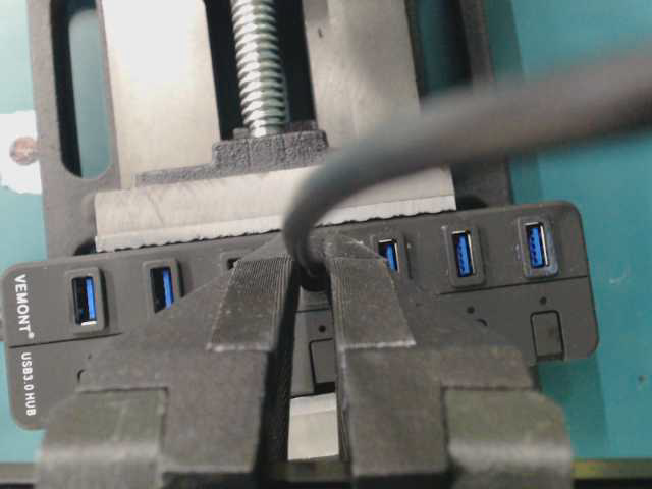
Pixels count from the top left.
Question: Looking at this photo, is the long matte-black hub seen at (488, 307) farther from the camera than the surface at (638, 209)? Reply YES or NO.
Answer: NO

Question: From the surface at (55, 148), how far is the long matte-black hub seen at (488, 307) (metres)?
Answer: 0.154 metres

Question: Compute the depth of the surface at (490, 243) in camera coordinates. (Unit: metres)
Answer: 0.186 metres

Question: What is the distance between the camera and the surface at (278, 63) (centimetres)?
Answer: 20.0 centimetres

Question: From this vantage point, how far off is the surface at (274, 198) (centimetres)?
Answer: 18.5 centimetres

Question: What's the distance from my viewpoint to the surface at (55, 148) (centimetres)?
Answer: 22.9 centimetres

